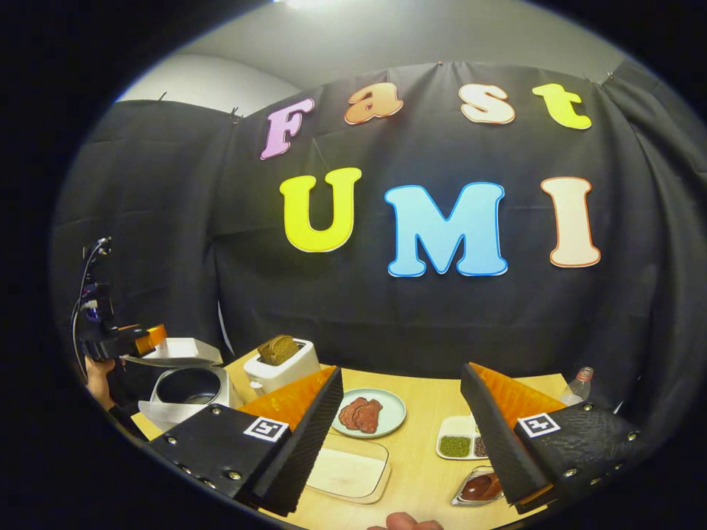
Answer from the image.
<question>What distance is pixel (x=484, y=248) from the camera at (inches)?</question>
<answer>22 inches</answer>
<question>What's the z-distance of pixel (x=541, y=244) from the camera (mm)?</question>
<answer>486 millimetres</answer>
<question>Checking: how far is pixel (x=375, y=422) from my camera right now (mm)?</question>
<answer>423 millimetres</answer>
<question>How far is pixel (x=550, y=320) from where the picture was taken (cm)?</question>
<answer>48 centimetres</answer>
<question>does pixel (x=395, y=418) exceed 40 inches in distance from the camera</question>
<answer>no</answer>
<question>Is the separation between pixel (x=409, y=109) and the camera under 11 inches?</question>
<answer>no</answer>
